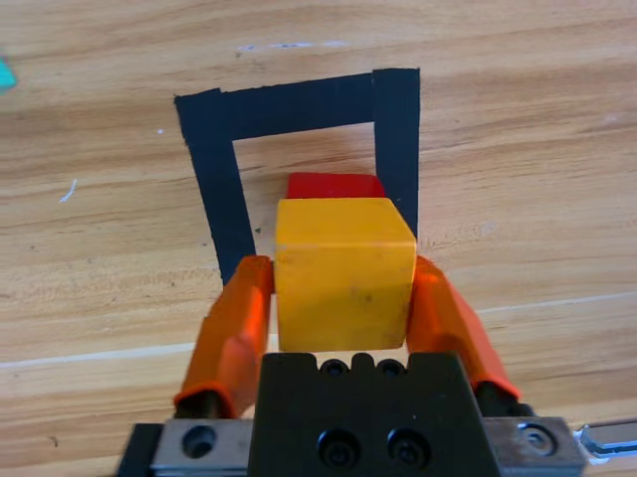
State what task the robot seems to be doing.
Stacking or placing blocks in a marked area
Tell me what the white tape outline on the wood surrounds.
The tape outline is black, and a red object is partly visible inside it.
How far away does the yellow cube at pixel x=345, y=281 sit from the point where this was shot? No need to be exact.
12 cm
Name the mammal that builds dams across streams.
Beaver
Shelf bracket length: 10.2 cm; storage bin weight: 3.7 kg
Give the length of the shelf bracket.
10.2 cm
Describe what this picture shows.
A robotic gripper with orange fingers holds a yellow block above a light wooden surface, with a red object partly hidden behind it and black tape marking out an area.
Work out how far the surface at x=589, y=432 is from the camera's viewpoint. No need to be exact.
27 cm
